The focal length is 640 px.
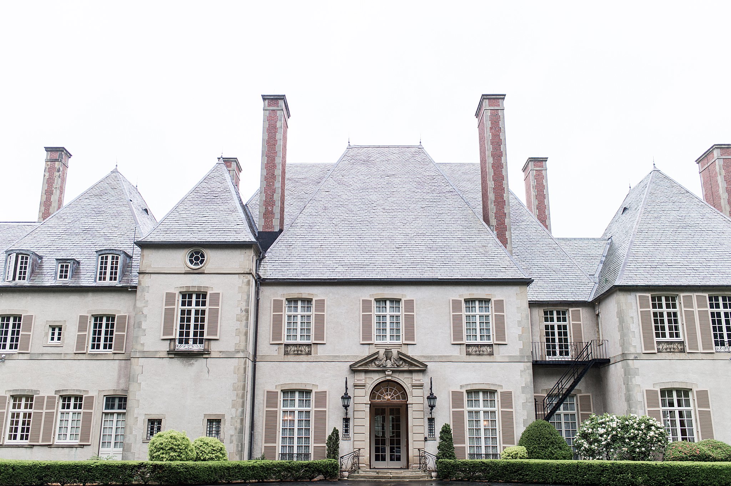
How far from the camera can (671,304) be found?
22031 mm

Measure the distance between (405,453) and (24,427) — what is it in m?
13.1

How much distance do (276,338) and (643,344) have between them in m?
12.4

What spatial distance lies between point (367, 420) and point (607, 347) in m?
8.98

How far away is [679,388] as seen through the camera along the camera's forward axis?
69.5 ft

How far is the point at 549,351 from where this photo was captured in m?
23.4

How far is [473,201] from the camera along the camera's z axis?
27.9m

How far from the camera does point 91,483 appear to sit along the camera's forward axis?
57.1 ft

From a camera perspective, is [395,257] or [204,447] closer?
[204,447]

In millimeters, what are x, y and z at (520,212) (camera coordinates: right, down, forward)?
(6830, -1349, 28141)

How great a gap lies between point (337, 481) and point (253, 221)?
34.8 feet

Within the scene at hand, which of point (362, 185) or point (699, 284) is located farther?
point (362, 185)

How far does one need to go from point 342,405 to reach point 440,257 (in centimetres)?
626

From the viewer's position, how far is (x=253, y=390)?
70.3 ft

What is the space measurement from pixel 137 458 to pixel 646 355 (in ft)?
55.4

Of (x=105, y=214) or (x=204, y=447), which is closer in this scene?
(x=204, y=447)

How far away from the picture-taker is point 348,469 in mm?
20562

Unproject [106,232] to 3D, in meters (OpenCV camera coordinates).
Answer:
(-10.10, -0.42, 25.02)

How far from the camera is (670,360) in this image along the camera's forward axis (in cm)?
2138

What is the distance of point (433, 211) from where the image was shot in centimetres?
2489

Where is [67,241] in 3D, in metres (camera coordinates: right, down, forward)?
(-11.51, -0.06, 24.78)
